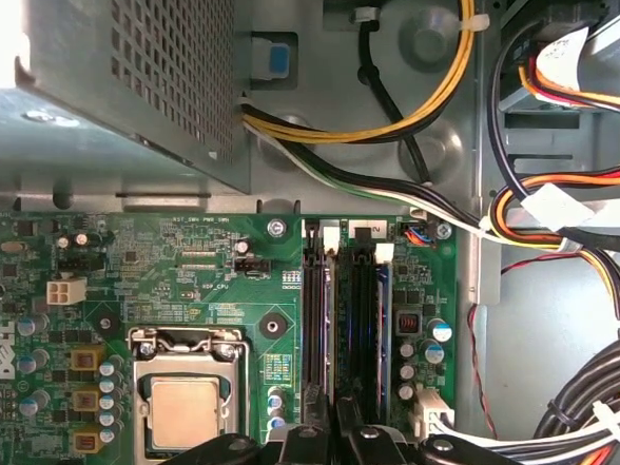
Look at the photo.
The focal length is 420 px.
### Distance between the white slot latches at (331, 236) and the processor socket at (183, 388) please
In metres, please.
Looks like 0.092 metres.

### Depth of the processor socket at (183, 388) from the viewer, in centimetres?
That's 17.9 centimetres.

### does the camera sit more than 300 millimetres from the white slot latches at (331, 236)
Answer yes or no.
no

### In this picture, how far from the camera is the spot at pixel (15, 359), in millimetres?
It's roughly 185 millimetres from the lens.

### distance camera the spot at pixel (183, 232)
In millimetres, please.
It's roughly 185 millimetres from the lens.

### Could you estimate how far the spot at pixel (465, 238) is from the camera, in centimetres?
19.0 centimetres or so.

